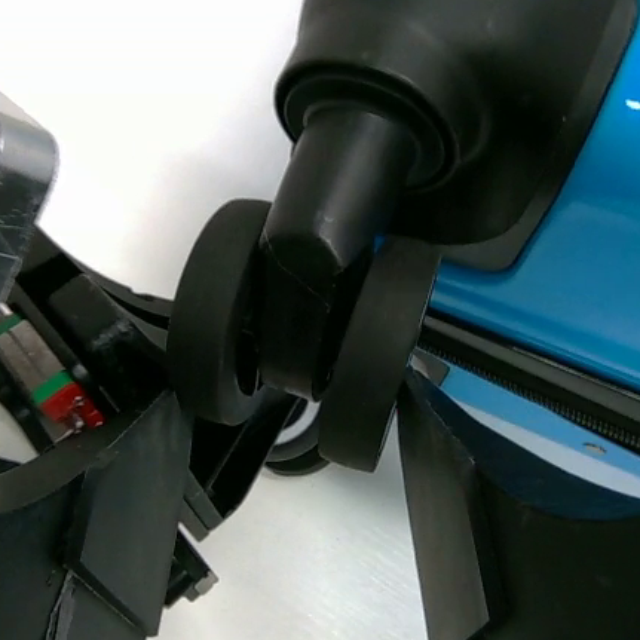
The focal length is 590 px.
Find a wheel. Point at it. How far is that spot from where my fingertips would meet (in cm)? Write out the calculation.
Where the fingertips would meet: at (295, 387), depth ≈ 14.9 cm
Wheel: at (213, 351), depth ≈ 12.6 cm
Forward = object depth - fingertip depth = 12.6 - 14.9 = -2.3 cm
Right of the fingertips ≈ -1.7 cm
Down from the fingertips ≈ -1.1 cm
Total distance = √(forward² + right² + down²) = √((-2.3)² + (-1.7)² + (-1.1)²) = 3.1 cm
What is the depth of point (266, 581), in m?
0.276
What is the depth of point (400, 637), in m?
0.264
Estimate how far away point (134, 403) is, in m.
0.120
